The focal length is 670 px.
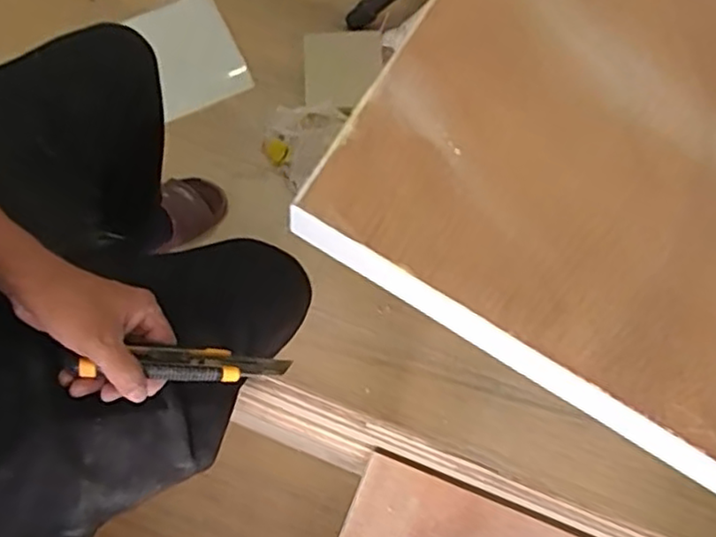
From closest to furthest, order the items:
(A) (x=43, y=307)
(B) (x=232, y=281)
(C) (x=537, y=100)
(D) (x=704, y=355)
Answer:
(D) (x=704, y=355) < (C) (x=537, y=100) < (A) (x=43, y=307) < (B) (x=232, y=281)

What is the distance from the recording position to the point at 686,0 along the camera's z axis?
256 mm

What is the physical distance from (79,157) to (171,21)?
2.527ft

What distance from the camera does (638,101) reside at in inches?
9.44

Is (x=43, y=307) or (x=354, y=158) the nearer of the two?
(x=354, y=158)

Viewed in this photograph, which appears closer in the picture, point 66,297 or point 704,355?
point 704,355

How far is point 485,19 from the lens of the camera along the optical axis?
0.24 metres

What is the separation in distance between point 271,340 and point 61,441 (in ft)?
0.65

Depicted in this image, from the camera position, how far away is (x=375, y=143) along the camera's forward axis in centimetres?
22.7

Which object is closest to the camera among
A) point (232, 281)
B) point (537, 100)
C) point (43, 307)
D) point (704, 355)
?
point (704, 355)

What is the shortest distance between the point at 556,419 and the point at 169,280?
2.492 feet

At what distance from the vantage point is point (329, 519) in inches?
39.45

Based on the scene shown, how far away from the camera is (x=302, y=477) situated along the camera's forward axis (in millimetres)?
1025

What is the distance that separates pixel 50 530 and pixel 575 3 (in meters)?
0.46

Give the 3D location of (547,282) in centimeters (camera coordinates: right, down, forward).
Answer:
(5.6, 0.6, 21.5)

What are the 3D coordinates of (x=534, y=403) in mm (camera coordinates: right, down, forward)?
(278, 224, 1119)

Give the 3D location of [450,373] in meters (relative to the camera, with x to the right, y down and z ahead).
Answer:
(0.145, 0.177, 1.120)

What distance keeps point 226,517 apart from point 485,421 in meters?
0.44

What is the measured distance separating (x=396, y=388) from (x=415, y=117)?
900mm

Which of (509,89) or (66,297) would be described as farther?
(66,297)

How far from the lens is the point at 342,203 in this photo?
217mm

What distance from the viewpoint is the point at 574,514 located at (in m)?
0.63

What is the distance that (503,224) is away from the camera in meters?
0.22
